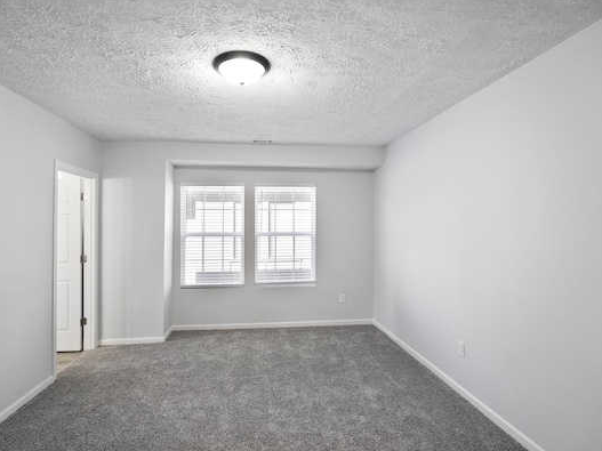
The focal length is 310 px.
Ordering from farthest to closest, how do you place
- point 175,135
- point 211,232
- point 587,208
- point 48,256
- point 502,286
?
point 211,232
point 175,135
point 48,256
point 502,286
point 587,208

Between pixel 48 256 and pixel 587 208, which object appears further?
pixel 48 256

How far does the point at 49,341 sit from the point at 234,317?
211cm

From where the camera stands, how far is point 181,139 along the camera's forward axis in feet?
12.3

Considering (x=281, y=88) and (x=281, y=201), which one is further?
(x=281, y=201)

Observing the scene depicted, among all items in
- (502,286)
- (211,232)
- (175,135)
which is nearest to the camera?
(502,286)

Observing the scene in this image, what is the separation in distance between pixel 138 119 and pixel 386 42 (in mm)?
2404

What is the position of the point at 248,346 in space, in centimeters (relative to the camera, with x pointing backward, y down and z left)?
(-368, 146, 64)

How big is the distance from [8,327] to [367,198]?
13.5 feet

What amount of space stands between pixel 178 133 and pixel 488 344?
3.58 meters

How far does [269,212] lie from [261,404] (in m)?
2.54

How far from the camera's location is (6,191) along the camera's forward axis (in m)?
2.22

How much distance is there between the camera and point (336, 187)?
454cm

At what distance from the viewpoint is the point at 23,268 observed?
2.39 metres

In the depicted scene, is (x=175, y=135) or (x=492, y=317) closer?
(x=492, y=317)

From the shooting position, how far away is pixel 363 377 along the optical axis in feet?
9.69

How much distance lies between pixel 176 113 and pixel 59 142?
1.15 metres

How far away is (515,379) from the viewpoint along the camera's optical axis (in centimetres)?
213

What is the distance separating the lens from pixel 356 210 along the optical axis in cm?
459

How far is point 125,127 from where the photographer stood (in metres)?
3.22

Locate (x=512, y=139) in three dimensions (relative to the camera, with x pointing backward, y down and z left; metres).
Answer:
(-2.18, -0.59, -1.44)

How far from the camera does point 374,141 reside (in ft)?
12.9

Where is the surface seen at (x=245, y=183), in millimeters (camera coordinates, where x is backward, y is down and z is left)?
(-4352, -596, 800)
